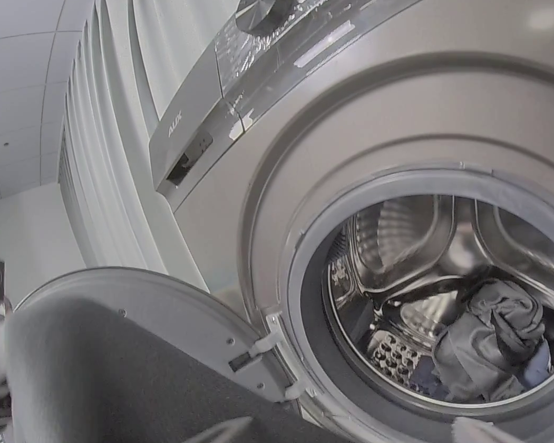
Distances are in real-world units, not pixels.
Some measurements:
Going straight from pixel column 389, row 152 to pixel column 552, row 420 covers 281 mm.
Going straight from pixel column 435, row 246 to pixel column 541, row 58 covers 385 mm.
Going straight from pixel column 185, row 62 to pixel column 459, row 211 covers 1167 mm.
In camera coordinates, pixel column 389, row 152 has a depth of 188 mm.
